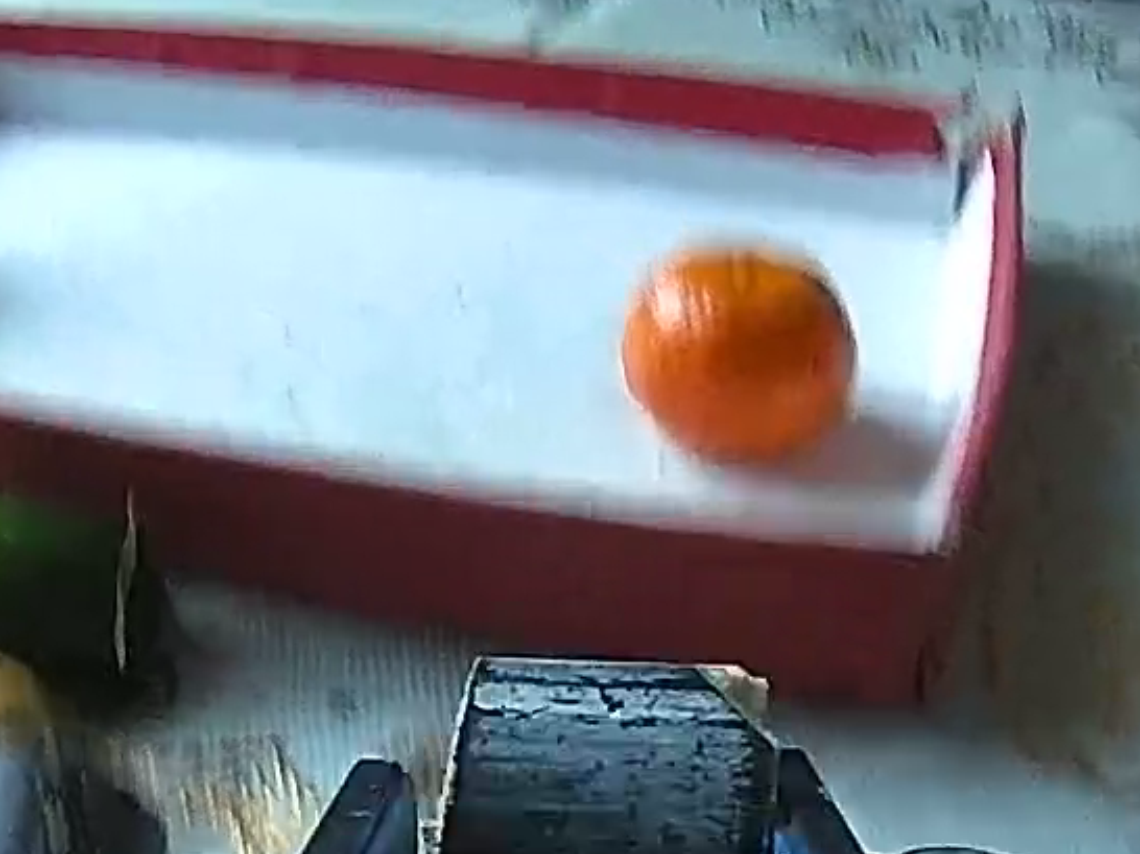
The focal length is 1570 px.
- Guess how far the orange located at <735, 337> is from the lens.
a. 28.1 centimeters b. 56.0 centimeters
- a.
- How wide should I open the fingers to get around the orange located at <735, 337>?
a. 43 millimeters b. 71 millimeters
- a.
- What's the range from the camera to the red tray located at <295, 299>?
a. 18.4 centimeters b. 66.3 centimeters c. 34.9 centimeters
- c.
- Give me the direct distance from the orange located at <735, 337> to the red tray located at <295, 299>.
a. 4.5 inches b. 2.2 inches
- a.
